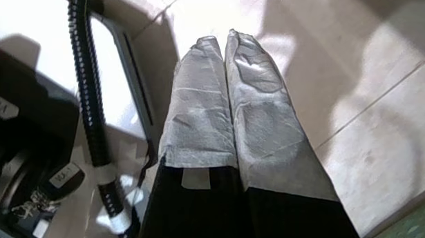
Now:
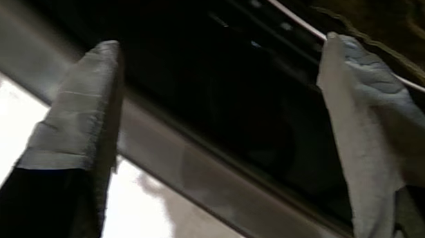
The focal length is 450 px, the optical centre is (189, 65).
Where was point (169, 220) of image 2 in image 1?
out of view
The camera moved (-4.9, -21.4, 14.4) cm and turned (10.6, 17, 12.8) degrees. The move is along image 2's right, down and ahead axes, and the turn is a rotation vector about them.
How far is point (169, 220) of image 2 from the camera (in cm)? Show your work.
Same point in image 1: out of view, so can't triangulate
Estimated depth ≈ 60.9 cm
